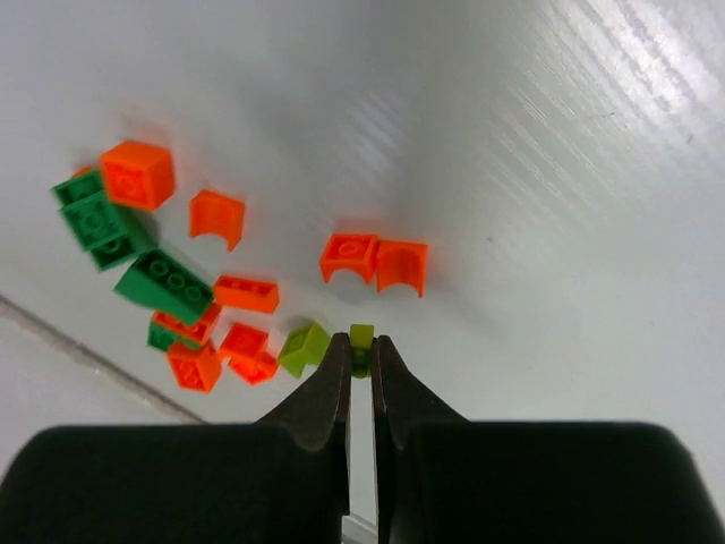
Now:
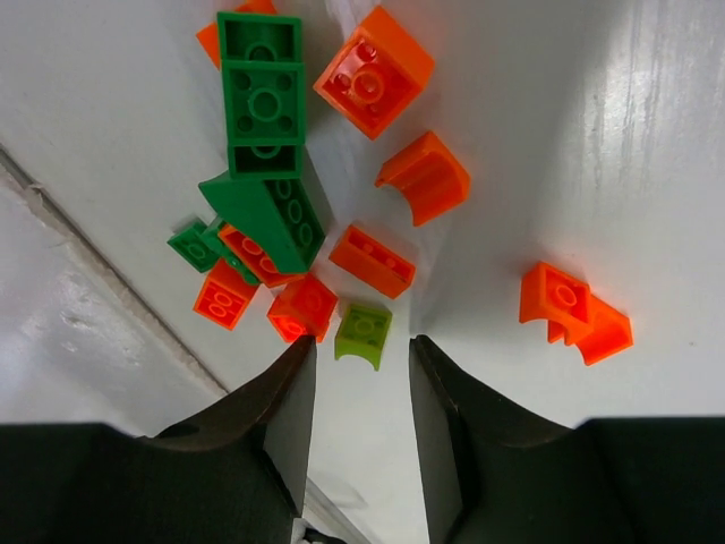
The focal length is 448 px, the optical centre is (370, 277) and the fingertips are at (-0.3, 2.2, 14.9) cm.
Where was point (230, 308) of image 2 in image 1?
[195, 374]
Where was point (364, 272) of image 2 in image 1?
[247, 303]
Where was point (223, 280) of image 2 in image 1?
[177, 353]
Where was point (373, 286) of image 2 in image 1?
[259, 311]
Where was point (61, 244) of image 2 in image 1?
[100, 376]
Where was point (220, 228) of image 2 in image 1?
[154, 316]
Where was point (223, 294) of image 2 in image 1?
[183, 364]
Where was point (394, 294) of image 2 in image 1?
[272, 309]
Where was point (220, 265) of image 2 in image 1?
[173, 344]
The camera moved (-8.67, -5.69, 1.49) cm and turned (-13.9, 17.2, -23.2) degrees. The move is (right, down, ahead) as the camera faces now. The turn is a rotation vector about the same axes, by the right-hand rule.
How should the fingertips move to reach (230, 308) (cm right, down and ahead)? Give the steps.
Same point in image 1: (195, 374)
Lens distortion: small
Without the rotation = (195, 374) rotated by (13.9, -17.2, 23.2) degrees = (10, 152)
Disparity in x = 10 - 230 = -220 px
Pixels from centre = 10 - 370 = -360 px
Depth = (focal length * move right - pixels from centre * move ahead) / disparity = (448 * (-8.67) - (-360) * 1.49) / (-220) = (-3884.16 - (-536.4)) / (-220) = -3347.76 / (-220) = 15.2 cm
Right of the camera = (x - centre x) * depth / focal length = (230 - 370) * 15.2 / 448 = -4.8 cm
Down from the camera = (y - centre y) * depth / focal length = (308 - 277) * 15.2 / 448 = 1.1 cm
From the fingertips = (right, down, depth) - fingertips = (-4.8, 1.1, 15.2) - (-0.3, 2.2, 14.9) = (-4.5, -1.1, 0.3) cm
If I closed now, would that point be between the fingertips? maybe
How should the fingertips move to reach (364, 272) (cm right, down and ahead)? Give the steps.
Same point in image 1: (247, 303)
Lens distortion: small
Without the rotation = (247, 303) rotated by (13.9, -17.2, 23.2) degrees = (104, 100)
Disparity in x = 104 - 364 = -260 px
Pixels from centre = 104 - 370 = -266 px
Depth = (focal length * move right - pixels from centre * move ahead) / disparity = (448 * (-8.67) - (-266) * 1.49) / (-260) = (-3884.16 - (-396.34)) / (-260) = -3487.82 / (-260) = 13.4 cm
Right of the camera = (x - centre x) * depth / focal length = (364 - 370) * 13.4 / 448 = -0.2 cm
Down from the camera = (y - centre y) * depth / focal length = (272 - 277) * 13.4 / 448 = -0.1 cm
From the fingertips = (right, down, depth) - fingertips = (-0.2, -0.1, 13.4) - (-0.3, 2.2, 14.9) = (0.1, -2.3, -1.5) cm
If I closed now, would that point be between the fingertips? no
